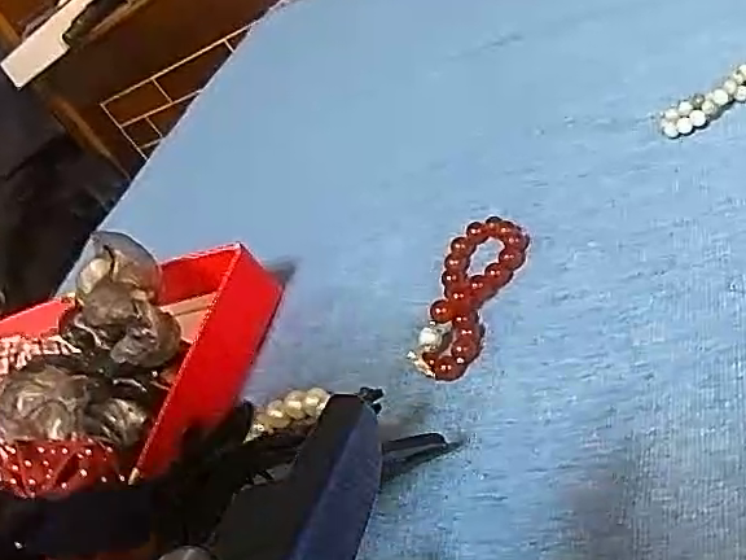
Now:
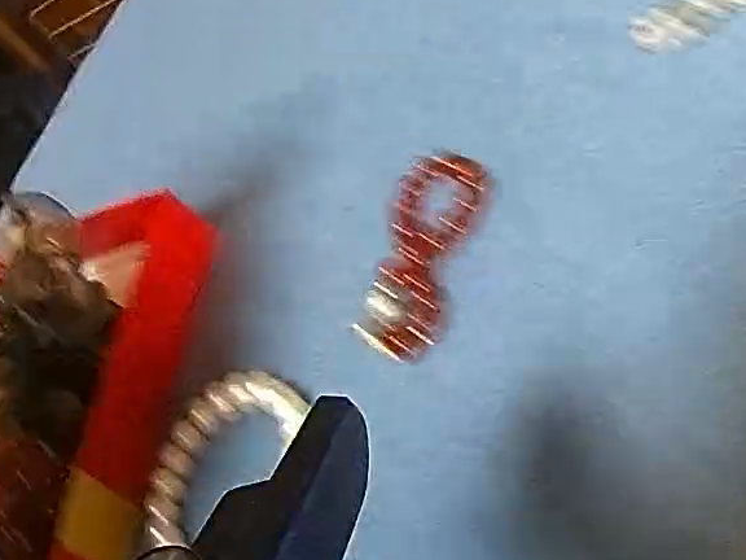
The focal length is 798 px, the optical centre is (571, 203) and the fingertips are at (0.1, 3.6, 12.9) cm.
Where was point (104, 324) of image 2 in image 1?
[172, 356]
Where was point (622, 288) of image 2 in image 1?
[640, 329]
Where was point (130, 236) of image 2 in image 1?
[201, 288]
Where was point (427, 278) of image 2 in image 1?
[472, 318]
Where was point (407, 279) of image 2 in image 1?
[454, 318]
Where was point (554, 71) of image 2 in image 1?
[590, 154]
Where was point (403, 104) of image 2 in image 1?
[454, 182]
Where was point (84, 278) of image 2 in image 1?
[159, 310]
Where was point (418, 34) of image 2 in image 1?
[469, 125]
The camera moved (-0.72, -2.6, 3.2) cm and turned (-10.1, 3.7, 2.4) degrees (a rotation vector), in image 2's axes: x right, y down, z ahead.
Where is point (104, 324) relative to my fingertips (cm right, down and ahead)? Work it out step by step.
Match in image 1: (172, 356)
Lens distortion: large, but it has little effect on this depth
Corrected for the turn = (172, 356) rotated by (10.1, -3.7, -2.4) degrees = (118, 234)
Disparity in y = 234 - 324 = -90 px
Pixels from centre = 234 - 203 = 31 px
Depth = (focal length · move down - pixels from centre · move ahead) / disparity = (798 · (-2.6) - 31 · 3.2) / (-90) = (-2074.8 - 99.2) / (-90) = -2174 / (-90) = 24.2 cm
Right of the camera ≈ -16.3 cm
Down from the camera ≈ 4.2 cm
From the fingertips = (right, down, depth) - fingertips = (-16.3, 4.2, 24.2) - (0.1, 3.6, 12.9) = (-16.4, 0.6, 11.3) cm
Would the fingertips close on that exact spot? no
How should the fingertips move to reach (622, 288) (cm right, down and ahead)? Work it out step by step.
Match in image 1: (640, 329)
Lens distortion: small
Corrected for the turn = (640, 329) rotated by (10.1, -3.7, -2.4) degrees = (590, 185)
Disparity in y = 185 - 288 = -103 px
Pixels from centre = 185 - 203 = -18 px
Depth = (focal length · move down - pixels from centre · move ahead) / disparity = (798 · (-2.6) - (-18) · 3.2) / (-103) = (-2074.8 - (-57.6)) / (-103) = -2017.2 / (-103) = 19.6 cm
Right of the camera = (x - centre x) · depth / focal length = (622 - 571) · 19.6 / 798 = 1.3 cm
Down from the camera = (y - centre y) · depth / focal length = (288 - 203) · 19.6 / 798 = 2.1 cm
From the fingertips = (right, down, depth) - fingertips = (1.3, 2.1, 19.6) - (0.1, 3.6, 12.9) = (1.2, -1.5, 6.7) cm
Would the fingertips close on that exact spot? no
